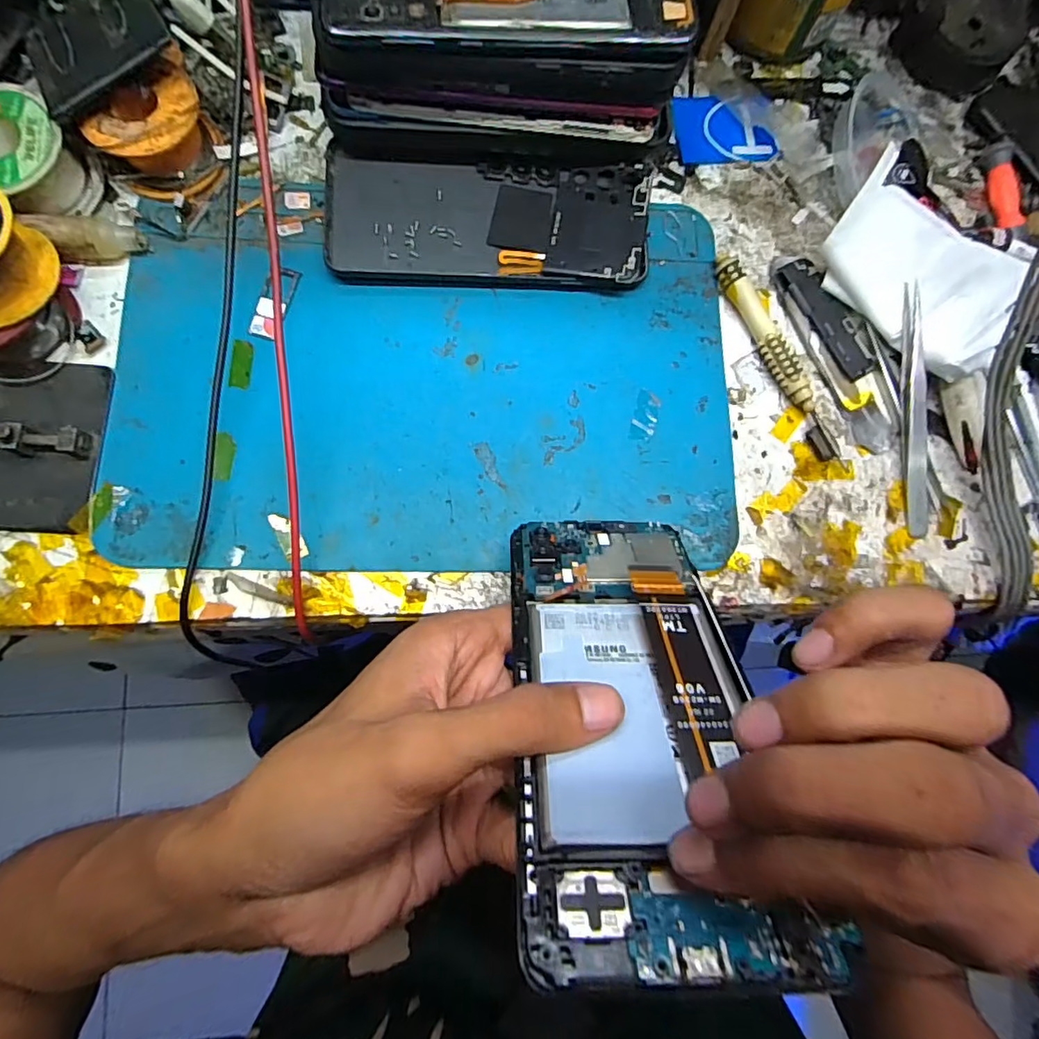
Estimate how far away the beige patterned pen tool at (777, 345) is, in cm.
28.1
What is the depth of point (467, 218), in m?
0.270
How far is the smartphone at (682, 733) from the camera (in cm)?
16.9
